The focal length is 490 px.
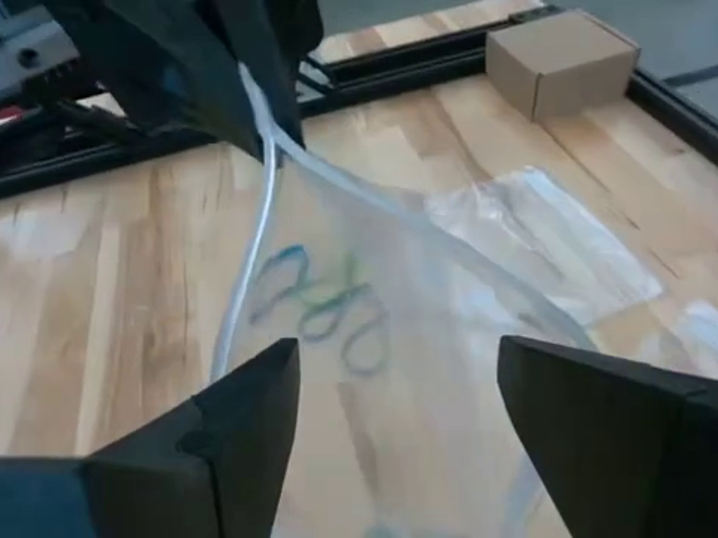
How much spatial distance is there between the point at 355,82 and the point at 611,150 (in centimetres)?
27.8

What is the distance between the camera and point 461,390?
1.013 ft

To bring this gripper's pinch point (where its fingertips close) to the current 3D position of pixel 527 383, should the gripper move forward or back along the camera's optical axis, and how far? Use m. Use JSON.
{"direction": "back", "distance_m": 0.019}

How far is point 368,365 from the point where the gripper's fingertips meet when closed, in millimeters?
225

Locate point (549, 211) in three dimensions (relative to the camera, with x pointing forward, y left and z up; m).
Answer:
(0.403, -0.158, 0.048)

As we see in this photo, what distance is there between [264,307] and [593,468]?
0.323 metres

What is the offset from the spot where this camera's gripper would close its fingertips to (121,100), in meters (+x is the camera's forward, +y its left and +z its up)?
(0.039, 0.082, 0.071)

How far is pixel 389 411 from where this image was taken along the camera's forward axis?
1.003 feet

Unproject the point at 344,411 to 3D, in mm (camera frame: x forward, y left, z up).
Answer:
(309, 9, -91)

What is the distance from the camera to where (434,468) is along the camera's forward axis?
0.280 metres

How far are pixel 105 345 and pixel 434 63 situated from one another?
0.451 meters

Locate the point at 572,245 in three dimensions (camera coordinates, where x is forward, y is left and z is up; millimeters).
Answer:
(376, -165, 18)

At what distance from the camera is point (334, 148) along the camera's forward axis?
1.637ft

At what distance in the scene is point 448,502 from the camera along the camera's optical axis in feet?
0.876

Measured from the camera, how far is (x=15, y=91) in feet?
0.471

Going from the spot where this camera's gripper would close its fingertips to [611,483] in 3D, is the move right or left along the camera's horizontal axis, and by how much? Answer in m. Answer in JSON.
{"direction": "right", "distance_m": 0.024}

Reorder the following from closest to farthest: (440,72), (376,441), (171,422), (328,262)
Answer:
1. (171,422)
2. (376,441)
3. (328,262)
4. (440,72)

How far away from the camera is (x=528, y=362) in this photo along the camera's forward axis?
0.296 feet

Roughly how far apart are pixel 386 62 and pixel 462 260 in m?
0.312

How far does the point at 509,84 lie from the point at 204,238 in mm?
345

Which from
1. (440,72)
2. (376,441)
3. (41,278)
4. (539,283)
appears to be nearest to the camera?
(376,441)

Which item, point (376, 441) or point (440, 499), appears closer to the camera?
point (440, 499)

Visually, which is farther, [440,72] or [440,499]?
[440,72]

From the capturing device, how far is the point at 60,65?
14.3 cm

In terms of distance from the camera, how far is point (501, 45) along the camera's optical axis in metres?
0.498

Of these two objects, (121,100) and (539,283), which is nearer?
(121,100)

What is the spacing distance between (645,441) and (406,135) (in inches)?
18.33
